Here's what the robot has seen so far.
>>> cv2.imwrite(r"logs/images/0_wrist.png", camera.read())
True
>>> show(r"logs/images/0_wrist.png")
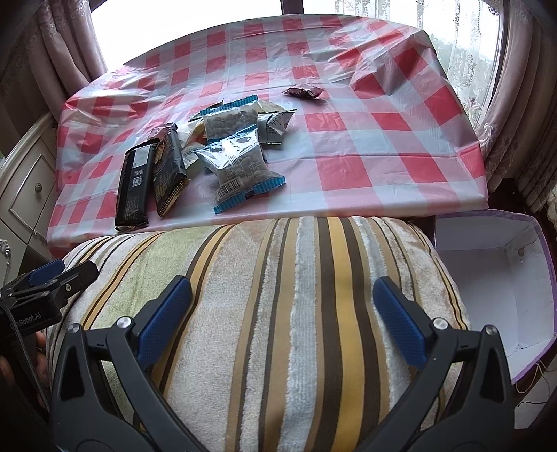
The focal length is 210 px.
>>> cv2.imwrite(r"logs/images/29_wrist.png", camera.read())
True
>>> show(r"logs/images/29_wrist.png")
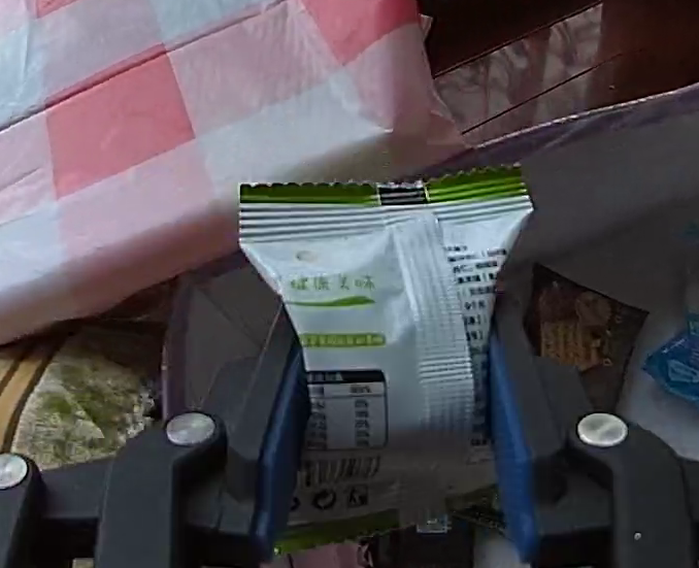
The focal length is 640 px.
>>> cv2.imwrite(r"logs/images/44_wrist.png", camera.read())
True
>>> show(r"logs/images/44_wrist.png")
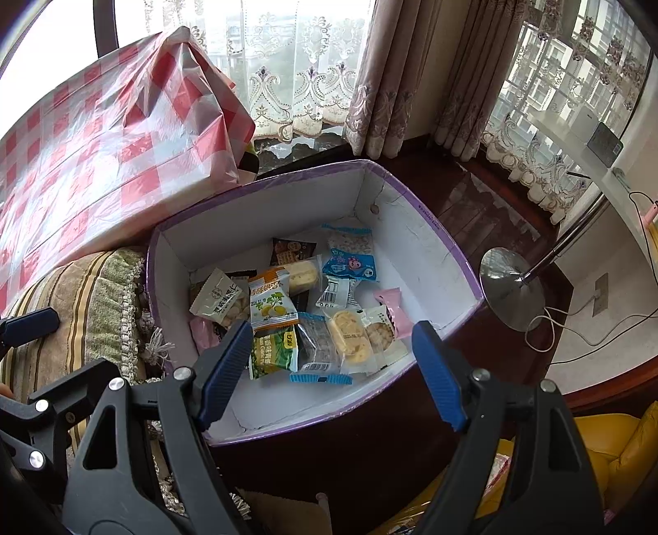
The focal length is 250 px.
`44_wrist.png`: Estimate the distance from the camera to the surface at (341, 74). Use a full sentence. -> The z-distance from the camera to the surface at (341, 74) is 0.955 metres.
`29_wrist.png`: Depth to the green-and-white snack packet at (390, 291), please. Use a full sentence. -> The estimated depth of the green-and-white snack packet at (390, 291) from the camera is 0.109 metres.
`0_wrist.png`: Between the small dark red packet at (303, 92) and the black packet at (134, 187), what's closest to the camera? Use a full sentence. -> The nearer to the camera, of the small dark red packet at (303, 92) and the black packet at (134, 187), is the black packet.
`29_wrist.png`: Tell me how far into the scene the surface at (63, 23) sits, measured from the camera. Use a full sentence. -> The camera's distance to the surface at (63, 23) comes out to 0.246 metres.
